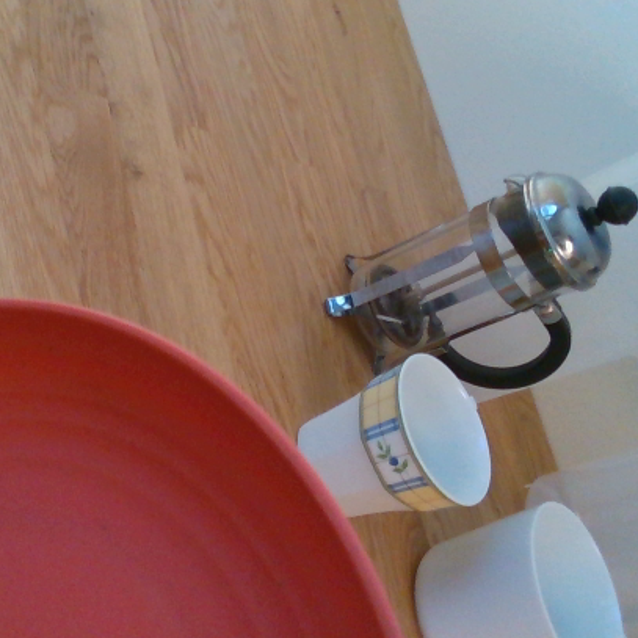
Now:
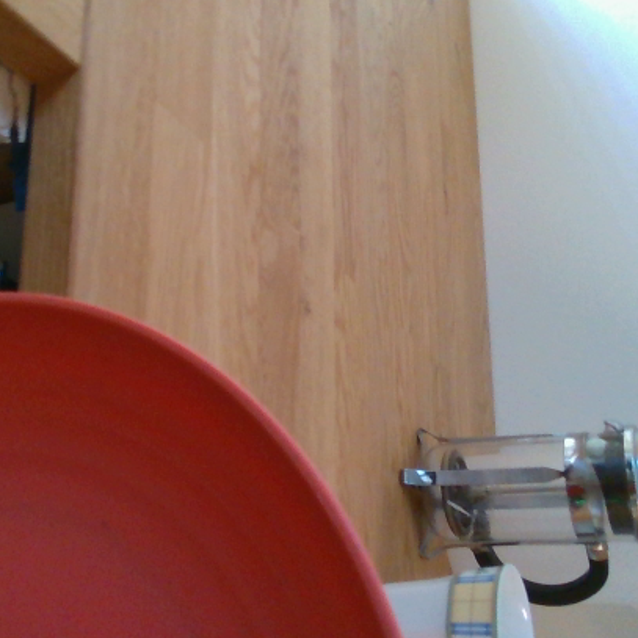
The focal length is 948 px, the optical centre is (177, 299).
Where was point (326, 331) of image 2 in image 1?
[173, 187]
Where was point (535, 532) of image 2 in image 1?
[475, 319]
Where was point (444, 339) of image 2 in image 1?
[369, 160]
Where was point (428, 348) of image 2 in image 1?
[344, 174]
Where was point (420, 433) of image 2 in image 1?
[348, 260]
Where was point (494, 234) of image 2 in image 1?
[427, 38]
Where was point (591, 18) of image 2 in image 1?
out of view
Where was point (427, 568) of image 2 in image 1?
hidden
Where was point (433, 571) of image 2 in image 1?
hidden
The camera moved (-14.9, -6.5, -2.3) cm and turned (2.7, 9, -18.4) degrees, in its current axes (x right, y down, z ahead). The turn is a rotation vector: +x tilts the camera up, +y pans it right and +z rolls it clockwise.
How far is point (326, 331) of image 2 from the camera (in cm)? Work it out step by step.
In image 1: (173, 187)
Lens distortion: small
With the camera's turn undone = (173, 187) rotated by (-2.7, -9, 18.4) degrees = (55, 211)
Parallax in x = 55 - 326 = -271 px
Pixels from centre = 55 - 177 = -122 px
Depth = (focal length · move right - pixels from centre · move ahead) / parallax = (948 · (-14.9) - (-122) · (-2.3)) / (-271) = (-14125.2 - 280.6) / (-271) = -14405.8 / (-271) = 53.2 cm
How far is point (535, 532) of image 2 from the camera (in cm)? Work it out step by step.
In image 1: (475, 319)
Lens distortion: small
With the camera's turn undone = (475, 319) rotated by (-2.7, -9, 18.4) degrees = (294, 429)
Parallax in x = 294 - 535 = -241 px
Pixels from centre = 294 - 177 = 117 px
Depth = (focal length · move right - pixels from centre · move ahead) / parallax = (948 · (-14.9) - 117 · (-2.3)) / (-241) = (-14125.2 - (-269.1)) / (-241) = -13856.1 / (-241) = 57.5 cm
